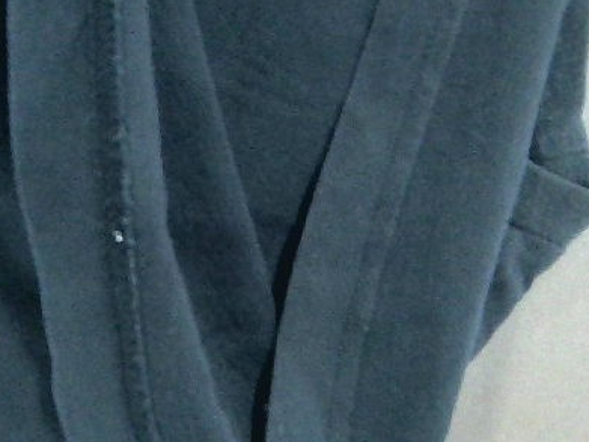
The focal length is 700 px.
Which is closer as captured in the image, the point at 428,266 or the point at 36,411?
the point at 36,411

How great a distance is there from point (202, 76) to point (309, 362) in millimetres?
72

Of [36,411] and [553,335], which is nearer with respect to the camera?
[36,411]

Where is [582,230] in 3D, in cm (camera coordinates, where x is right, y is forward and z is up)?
(7.2, 18.3, -0.3)

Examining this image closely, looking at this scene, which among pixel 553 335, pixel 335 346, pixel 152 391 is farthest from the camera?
pixel 553 335

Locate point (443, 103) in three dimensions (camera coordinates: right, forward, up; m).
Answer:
(0.036, 0.174, 0.028)

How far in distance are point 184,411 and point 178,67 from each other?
78 mm

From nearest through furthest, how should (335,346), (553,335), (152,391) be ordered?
(152,391) < (335,346) < (553,335)

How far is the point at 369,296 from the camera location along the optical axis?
0.163 meters

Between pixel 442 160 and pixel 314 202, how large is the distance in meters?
0.032

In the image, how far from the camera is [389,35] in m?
0.179

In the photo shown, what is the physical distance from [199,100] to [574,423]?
126mm

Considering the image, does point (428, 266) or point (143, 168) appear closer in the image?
point (143, 168)

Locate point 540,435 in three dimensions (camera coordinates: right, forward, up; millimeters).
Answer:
(63, 182, -55)

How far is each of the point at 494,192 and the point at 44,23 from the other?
0.109 metres

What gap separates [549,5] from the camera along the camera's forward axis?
0.181 meters

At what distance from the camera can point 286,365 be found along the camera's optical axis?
158 mm

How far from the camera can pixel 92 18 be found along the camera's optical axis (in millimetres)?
142

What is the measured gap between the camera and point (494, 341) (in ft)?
0.601

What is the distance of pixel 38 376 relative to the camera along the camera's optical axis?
14.7 centimetres

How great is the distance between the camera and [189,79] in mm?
163

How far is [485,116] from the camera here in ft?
0.570

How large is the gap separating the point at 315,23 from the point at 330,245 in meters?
0.056
